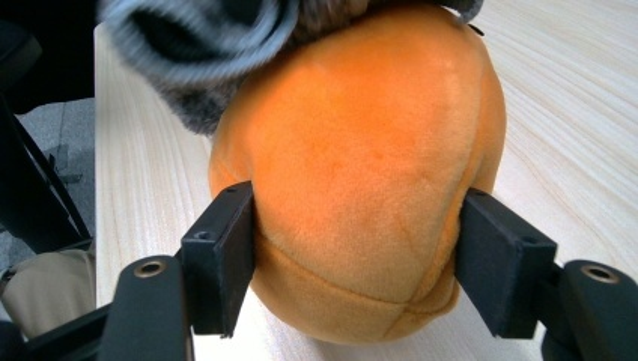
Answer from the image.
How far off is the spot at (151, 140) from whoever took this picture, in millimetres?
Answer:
Estimated at 252 millimetres.
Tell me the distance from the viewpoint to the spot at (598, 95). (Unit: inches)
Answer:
Roughly 9.6 inches from the viewpoint.
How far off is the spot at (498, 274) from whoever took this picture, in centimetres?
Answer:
Its depth is about 7.1 centimetres.
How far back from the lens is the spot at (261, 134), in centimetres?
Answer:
The spot at (261, 134) sits about 9.5 centimetres away.
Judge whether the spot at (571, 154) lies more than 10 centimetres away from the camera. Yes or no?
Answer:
yes
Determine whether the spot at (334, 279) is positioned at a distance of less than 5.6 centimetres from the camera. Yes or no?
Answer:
no
